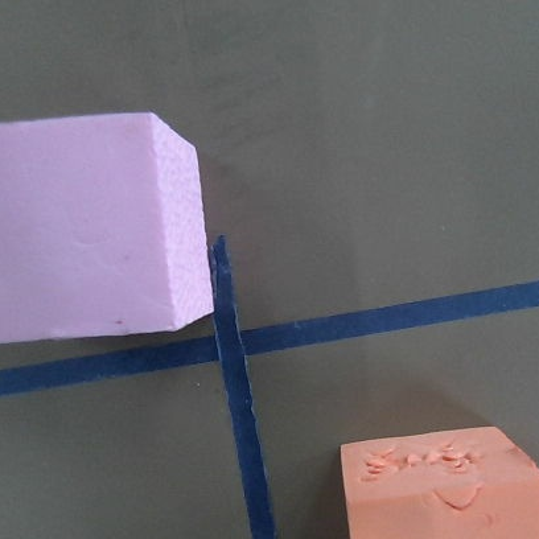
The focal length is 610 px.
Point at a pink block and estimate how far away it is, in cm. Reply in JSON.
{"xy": [71, 227], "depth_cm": 16.7}
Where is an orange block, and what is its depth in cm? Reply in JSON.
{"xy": [451, 507], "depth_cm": 18.0}
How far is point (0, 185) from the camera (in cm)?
16.5
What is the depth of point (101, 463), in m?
0.234
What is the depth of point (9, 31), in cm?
21.5
